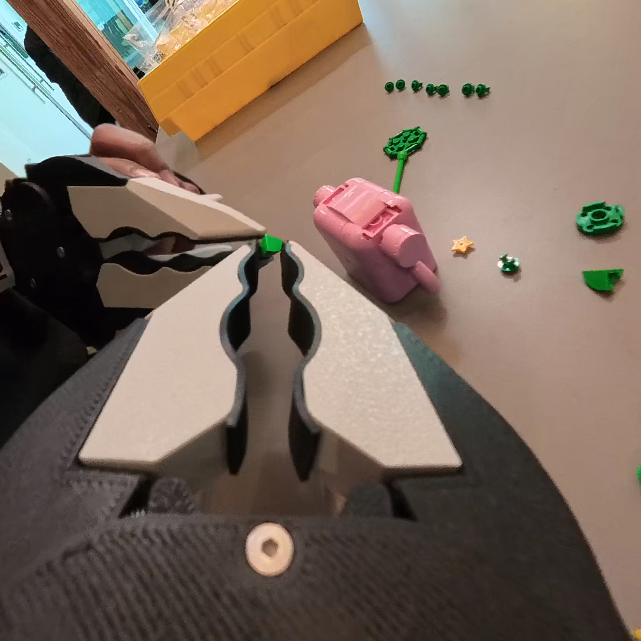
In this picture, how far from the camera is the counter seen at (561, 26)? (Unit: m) 0.265
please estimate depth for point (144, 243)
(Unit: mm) 204
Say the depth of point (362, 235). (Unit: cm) 17.3
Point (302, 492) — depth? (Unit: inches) 7.0
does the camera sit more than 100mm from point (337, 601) no
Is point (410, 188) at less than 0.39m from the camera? yes
